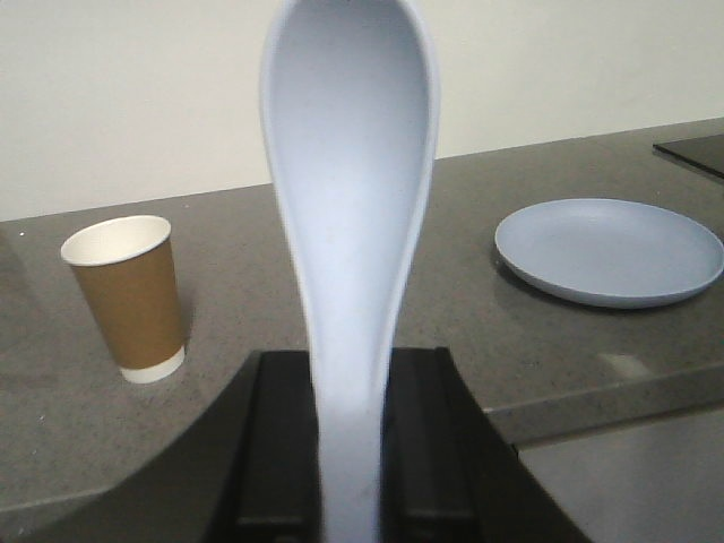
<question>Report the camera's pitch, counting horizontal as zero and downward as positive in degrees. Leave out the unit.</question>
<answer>30</answer>
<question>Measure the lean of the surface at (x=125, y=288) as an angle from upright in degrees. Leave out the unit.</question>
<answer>7</answer>
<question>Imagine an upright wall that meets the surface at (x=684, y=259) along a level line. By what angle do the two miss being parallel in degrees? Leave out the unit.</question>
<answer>68</answer>
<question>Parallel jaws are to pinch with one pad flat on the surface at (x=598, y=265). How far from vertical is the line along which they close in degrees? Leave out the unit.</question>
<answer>6</answer>
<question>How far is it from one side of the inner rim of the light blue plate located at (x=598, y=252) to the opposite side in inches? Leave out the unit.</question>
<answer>8.5</answer>
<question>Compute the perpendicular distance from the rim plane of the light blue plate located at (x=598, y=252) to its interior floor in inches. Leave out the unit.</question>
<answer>0.8</answer>
